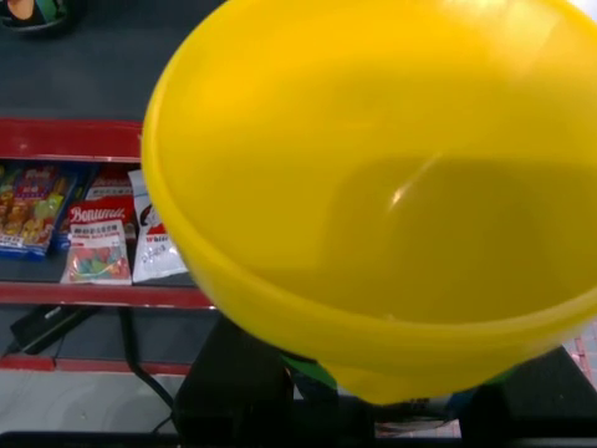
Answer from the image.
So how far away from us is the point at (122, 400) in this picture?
43.4 in
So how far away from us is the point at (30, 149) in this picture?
15.9 in
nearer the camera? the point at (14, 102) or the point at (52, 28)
the point at (14, 102)
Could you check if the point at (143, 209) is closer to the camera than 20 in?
no
